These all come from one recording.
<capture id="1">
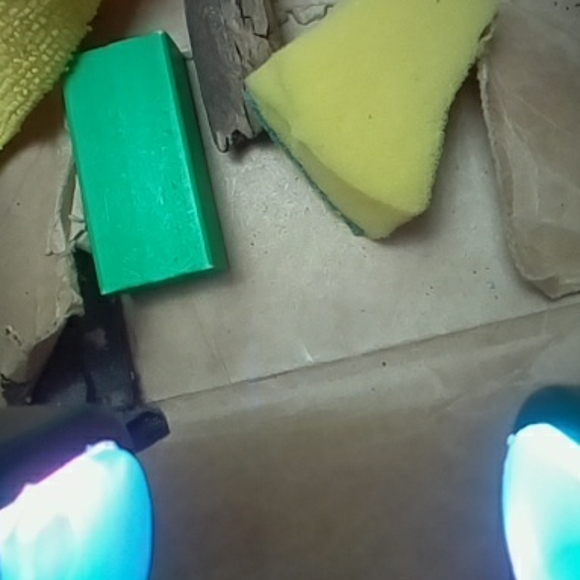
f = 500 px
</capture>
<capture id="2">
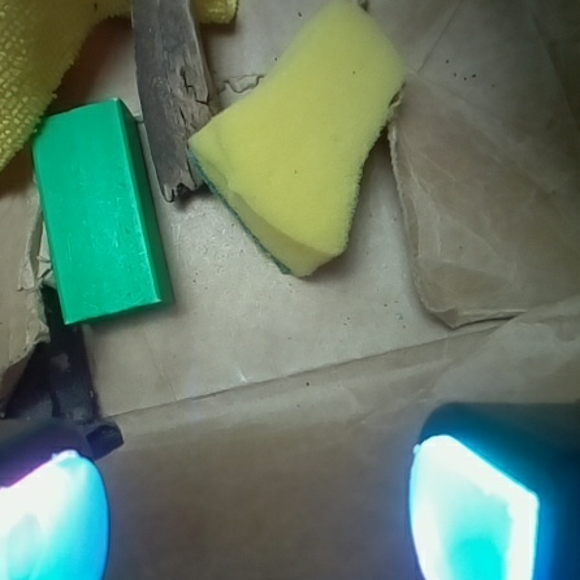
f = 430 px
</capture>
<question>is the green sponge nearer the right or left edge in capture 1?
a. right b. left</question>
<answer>b. left</answer>
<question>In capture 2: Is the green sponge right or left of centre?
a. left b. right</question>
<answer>a. left</answer>
